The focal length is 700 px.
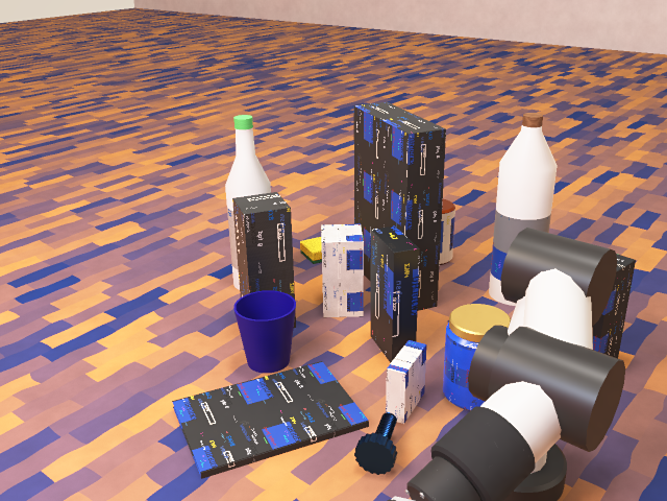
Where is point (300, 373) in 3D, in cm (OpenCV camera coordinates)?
(-4.6, 17.2, 99.2)

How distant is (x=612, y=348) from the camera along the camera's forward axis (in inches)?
39.46

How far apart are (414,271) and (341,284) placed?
185 millimetres

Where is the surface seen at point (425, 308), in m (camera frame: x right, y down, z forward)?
(0.153, 0.096, 1.170)

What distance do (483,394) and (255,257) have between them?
43.1cm

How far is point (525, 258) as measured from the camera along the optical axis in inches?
28.84

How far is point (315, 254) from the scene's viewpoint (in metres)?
1.326

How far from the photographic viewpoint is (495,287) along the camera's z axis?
3.898 feet

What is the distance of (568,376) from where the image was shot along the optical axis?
0.594 m

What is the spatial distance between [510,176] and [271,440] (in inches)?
21.53

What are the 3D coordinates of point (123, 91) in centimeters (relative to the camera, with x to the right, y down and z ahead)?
(-83.0, -62.8, 278.4)

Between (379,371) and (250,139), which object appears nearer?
(379,371)

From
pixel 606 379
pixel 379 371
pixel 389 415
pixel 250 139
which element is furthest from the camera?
pixel 250 139

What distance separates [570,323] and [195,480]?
1.507ft

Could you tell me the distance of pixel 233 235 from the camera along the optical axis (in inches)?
47.31

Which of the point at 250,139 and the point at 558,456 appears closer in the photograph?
the point at 558,456

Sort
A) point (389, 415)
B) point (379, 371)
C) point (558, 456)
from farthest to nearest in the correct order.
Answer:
point (379, 371), point (389, 415), point (558, 456)

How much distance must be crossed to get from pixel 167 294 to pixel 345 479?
0.550 m

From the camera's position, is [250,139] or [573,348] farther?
[250,139]

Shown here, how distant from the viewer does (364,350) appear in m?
1.062

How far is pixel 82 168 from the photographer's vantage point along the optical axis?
6.208 ft

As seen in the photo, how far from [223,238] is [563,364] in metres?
0.956

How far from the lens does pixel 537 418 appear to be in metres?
0.590
